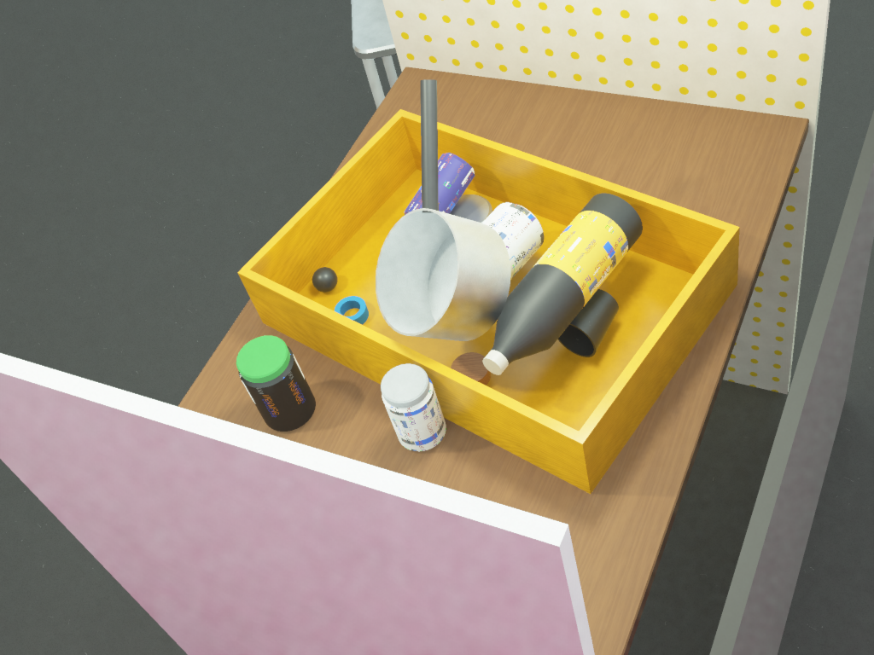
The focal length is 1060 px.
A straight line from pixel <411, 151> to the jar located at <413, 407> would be 0.6 m long.
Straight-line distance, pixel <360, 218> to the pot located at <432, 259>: 0.3 m.
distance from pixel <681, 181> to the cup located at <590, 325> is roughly 0.4 m
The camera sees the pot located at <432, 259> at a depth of 1.5 m.
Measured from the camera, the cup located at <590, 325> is 1.5 m away.
